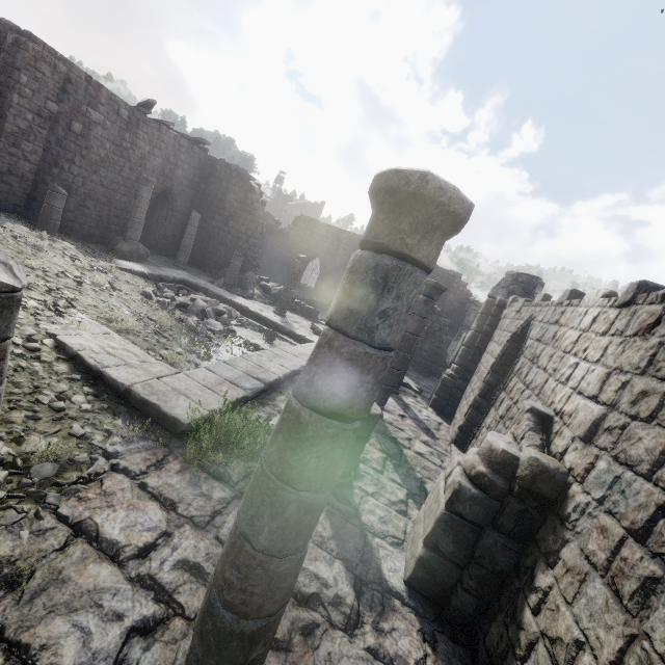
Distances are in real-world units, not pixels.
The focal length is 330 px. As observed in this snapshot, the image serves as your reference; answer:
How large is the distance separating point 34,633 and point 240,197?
21.7 metres

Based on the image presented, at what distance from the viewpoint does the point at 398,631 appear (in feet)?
12.3

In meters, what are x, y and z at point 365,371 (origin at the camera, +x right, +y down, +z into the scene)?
(0.19, 0.23, 1.97)

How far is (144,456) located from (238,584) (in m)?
3.14

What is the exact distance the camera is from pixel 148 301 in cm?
1075

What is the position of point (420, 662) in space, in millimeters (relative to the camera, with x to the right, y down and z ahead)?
(924, 3473, 3500)

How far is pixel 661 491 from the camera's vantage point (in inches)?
96.5

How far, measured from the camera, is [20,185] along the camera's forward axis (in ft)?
43.7

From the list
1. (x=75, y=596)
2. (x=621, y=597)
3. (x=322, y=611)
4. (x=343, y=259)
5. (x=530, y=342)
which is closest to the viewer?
(x=621, y=597)

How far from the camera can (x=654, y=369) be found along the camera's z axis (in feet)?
10.3

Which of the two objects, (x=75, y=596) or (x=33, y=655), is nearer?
(x=33, y=655)

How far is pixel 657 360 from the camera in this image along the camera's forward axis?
317 centimetres

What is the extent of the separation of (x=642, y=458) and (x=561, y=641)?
163 cm

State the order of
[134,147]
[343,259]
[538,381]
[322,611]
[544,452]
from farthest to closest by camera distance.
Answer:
[343,259], [134,147], [538,381], [544,452], [322,611]

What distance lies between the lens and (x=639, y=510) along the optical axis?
255cm

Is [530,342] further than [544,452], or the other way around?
[530,342]

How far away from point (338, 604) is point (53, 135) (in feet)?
62.4

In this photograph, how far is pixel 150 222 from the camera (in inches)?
824

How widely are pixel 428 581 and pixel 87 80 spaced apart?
2049 cm

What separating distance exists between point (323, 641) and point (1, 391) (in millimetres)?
4171

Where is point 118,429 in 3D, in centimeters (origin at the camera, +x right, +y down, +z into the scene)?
(-311, 142, 485)

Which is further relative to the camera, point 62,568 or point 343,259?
point 343,259

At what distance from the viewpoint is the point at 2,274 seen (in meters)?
3.10
